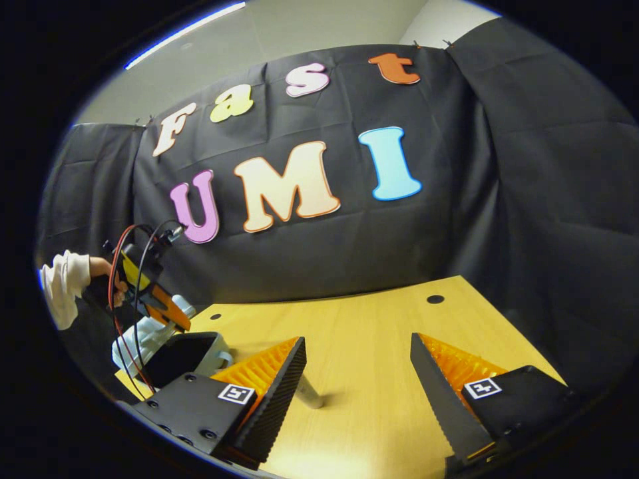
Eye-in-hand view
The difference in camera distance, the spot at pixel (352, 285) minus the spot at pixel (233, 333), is 0.126 meters.
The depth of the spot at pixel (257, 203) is 0.779 meters.
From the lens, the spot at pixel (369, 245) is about 0.719 meters away.
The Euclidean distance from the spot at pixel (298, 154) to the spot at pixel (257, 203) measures 0.255 meters.
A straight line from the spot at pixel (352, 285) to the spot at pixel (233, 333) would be 0.475 meters long.
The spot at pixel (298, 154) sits 0.746 meters from the camera.
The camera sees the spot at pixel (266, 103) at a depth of 0.756 meters.
